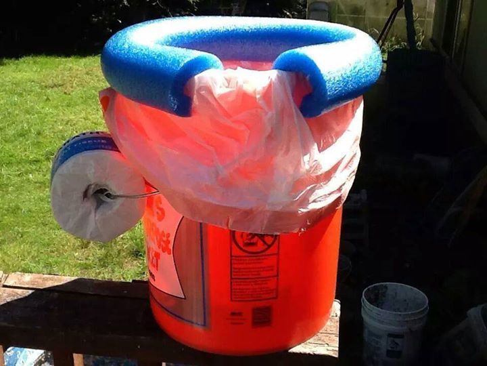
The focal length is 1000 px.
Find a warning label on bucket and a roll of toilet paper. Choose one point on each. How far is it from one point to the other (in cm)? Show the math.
Warning label on bucket: pixel (253, 266), depth ≈ 138.8 cm
Roll of toilet paper: pixel (93, 186), depth ≈ 142.2 cm
Gap in the image plane ≈ 25.4 cm
Depth gap = 142.2 - 138.8 = 3.4 cm
Distance = √(gap in the image plane² + depth gap²) = √(25.4² + 3.4²) = 25.6 cm
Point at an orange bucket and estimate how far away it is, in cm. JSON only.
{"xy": [238, 282], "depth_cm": 139.4}
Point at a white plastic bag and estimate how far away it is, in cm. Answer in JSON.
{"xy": [242, 150], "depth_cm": 128.7}
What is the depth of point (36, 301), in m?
1.630
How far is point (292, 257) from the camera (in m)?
1.398
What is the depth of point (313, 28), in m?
1.519
